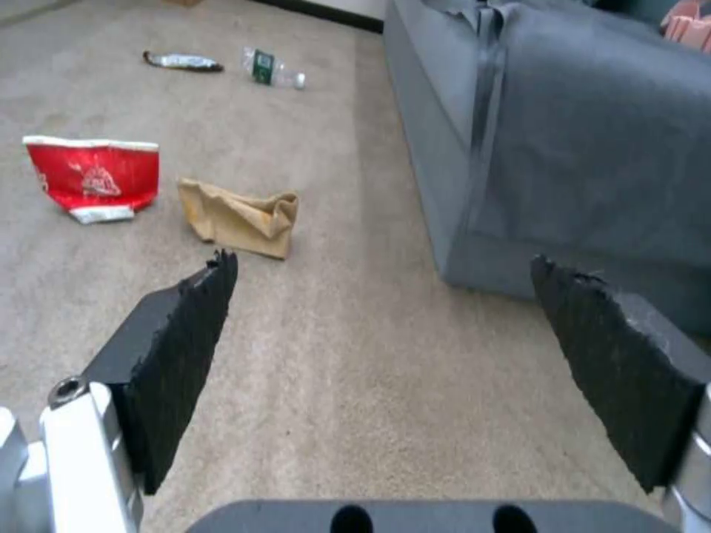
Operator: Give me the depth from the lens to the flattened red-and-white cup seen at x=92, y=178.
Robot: 53.6 cm
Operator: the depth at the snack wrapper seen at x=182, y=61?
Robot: 100.8 cm
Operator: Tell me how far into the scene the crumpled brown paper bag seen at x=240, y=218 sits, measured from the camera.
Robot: 55.6 cm
